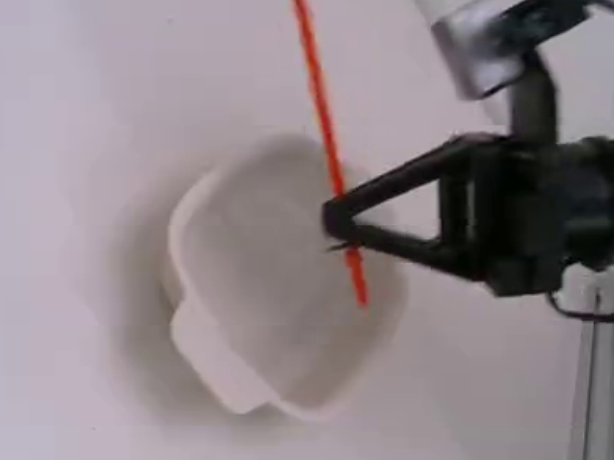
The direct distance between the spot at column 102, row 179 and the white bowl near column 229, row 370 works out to 0.132 m.
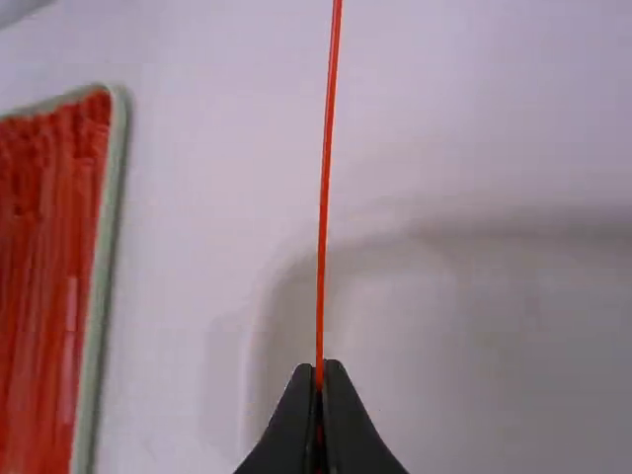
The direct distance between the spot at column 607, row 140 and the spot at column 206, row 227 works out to 0.207 m.
